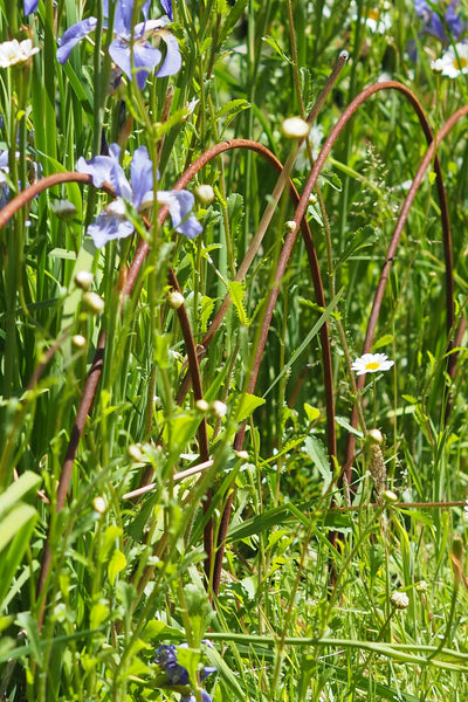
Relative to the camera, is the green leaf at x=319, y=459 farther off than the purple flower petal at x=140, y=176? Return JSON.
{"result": true}
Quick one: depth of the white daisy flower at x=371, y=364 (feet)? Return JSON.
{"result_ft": 4.7}
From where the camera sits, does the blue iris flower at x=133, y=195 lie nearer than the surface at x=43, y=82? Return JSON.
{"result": true}
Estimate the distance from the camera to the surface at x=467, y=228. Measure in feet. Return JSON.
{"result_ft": 6.5}
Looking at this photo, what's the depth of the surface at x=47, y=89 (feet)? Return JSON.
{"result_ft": 4.3}
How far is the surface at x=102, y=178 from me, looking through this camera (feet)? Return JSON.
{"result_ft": 3.6}
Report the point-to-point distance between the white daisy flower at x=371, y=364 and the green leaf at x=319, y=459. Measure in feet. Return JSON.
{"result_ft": 0.4}
